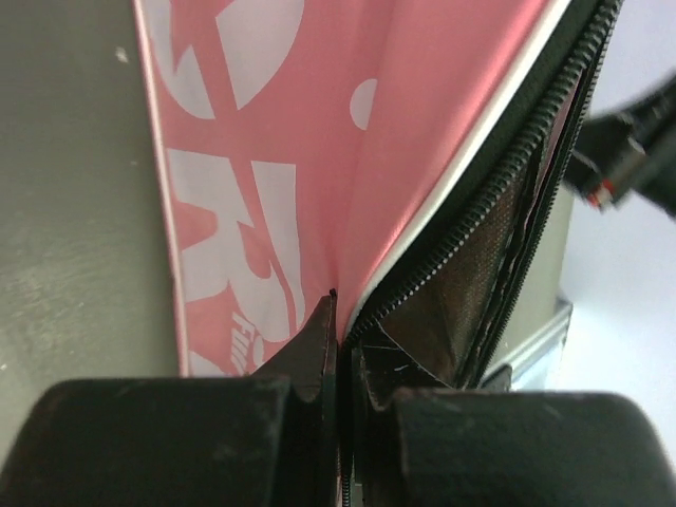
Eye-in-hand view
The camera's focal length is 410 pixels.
the depth at pixel x=656, y=330? I need it in centimeters. Return JSON.
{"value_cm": 64.0}
What's the camera depth reading for pixel x=60, y=128? I need it in centimeters. Return JSON.
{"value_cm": 19.2}
Figure out whether pixel x=581, y=295 or pixel x=633, y=31 is nearer the camera. Return JSON.
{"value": "pixel x=633, y=31"}
Guess how far pixel x=105, y=246 is from the lens. I need it in centimeters. Return JSON.
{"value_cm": 21.9}
depth from camera for pixel x=232, y=279
I need it in centimeters. Return JSON.
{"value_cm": 21.6}
In this image, is pixel x=643, y=322 over 200 cm away from the camera? Return JSON.
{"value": false}
